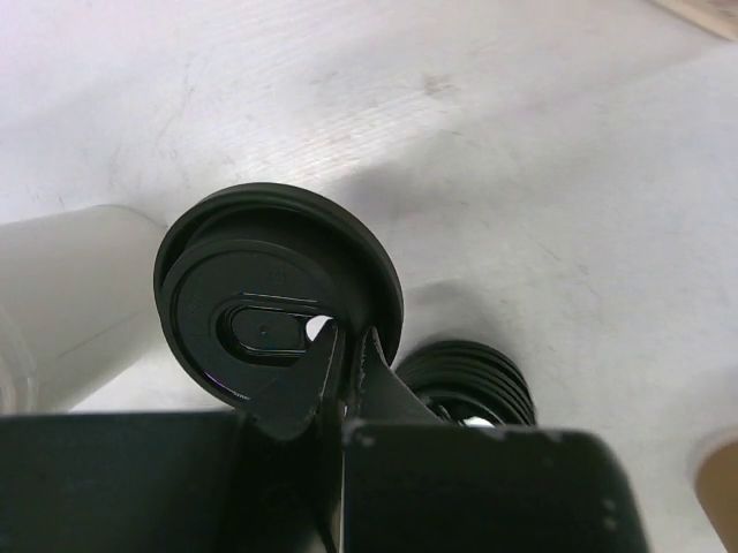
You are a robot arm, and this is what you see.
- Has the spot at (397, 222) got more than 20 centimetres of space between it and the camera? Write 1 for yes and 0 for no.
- 1
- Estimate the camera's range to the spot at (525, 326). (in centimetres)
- about 28.2 centimetres
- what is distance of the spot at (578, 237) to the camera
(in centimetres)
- about 26.2 centimetres
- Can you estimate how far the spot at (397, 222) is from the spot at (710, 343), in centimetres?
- about 20.0 centimetres
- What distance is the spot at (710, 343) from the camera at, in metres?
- about 0.267 metres
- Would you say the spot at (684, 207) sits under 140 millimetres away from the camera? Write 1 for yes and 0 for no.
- 0
